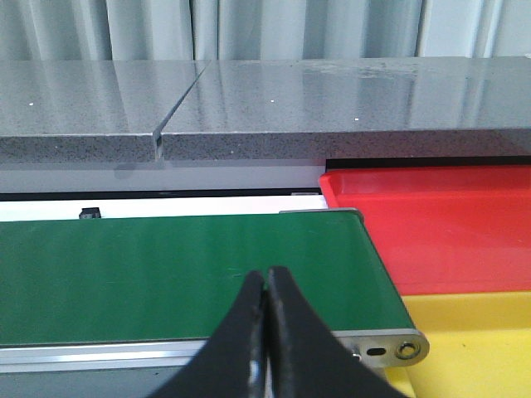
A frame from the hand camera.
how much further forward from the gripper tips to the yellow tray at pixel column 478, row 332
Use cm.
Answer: 17.8
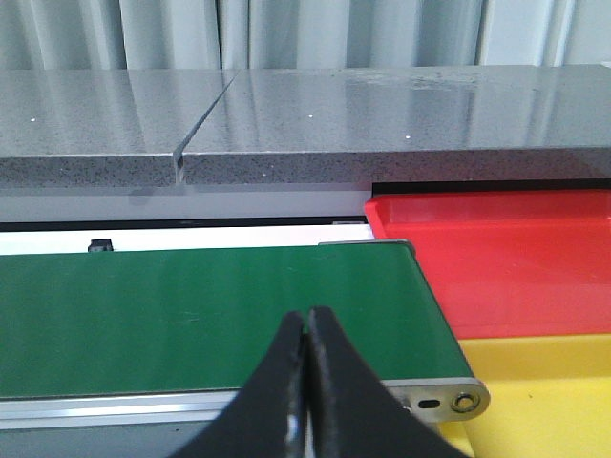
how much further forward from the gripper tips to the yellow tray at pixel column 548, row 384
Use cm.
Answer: 17.7
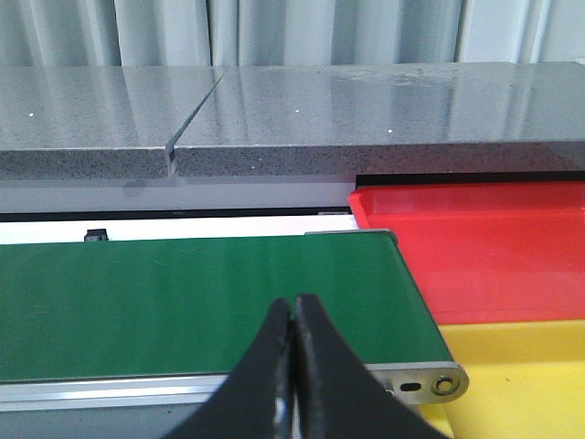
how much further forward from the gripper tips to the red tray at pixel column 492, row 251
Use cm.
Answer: 34.2
